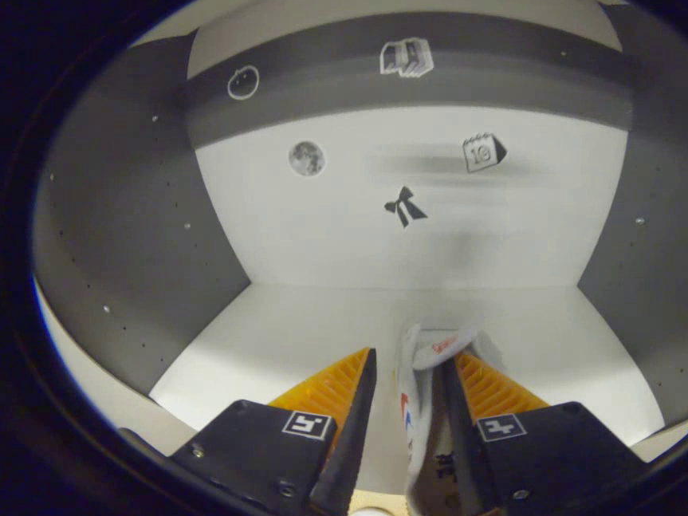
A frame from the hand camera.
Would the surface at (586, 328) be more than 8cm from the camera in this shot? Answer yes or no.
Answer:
Yes
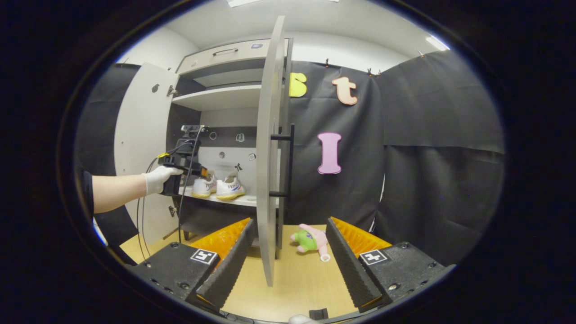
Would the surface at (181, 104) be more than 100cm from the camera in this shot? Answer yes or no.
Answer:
No
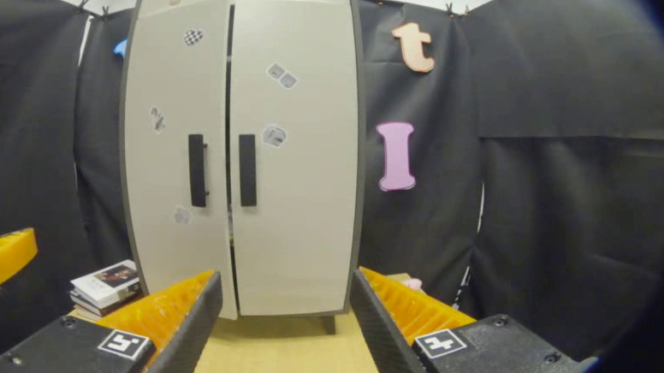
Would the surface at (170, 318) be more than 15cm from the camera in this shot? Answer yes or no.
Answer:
No
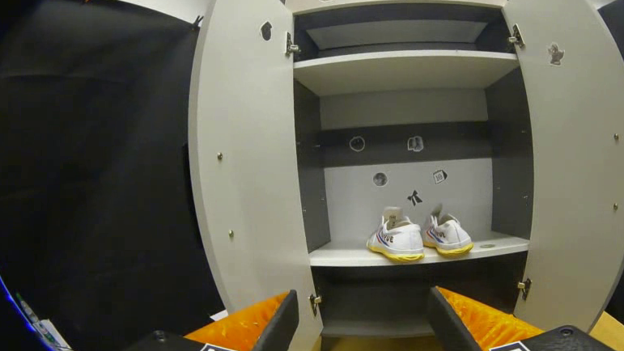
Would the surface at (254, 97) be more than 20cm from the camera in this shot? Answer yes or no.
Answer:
Yes
